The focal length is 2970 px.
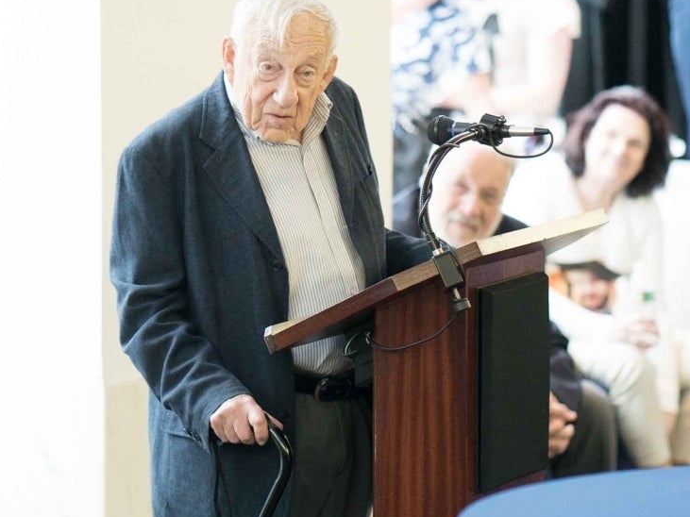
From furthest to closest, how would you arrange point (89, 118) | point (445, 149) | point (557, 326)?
point (557, 326) > point (89, 118) > point (445, 149)

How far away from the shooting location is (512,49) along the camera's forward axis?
9717mm

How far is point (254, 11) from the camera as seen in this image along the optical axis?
4.71m

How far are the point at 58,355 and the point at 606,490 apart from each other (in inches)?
94.3

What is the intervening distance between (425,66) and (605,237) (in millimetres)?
819

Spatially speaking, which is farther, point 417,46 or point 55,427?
point 417,46

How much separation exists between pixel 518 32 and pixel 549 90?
23 cm

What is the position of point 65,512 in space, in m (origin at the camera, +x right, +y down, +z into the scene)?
(-0.63, 0.57, 6.65)

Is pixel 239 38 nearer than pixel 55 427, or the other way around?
pixel 239 38

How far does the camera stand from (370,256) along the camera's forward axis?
499 cm

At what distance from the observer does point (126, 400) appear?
6.48 m

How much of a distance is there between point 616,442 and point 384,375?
504cm

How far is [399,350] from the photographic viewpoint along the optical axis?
453 centimetres

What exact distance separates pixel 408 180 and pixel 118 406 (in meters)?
3.27

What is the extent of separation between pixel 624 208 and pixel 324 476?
188 inches

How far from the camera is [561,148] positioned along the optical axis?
31.5ft

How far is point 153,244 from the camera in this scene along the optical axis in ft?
15.4

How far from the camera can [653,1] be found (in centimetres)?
960

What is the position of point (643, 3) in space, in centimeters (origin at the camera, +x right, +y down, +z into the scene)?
(96, -82, 960)

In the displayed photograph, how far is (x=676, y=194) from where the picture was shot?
9656 millimetres

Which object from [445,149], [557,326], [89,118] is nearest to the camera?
[445,149]

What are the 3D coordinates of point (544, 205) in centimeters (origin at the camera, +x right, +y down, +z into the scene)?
(64, -17, 948)

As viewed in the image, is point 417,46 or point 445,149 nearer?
point 445,149
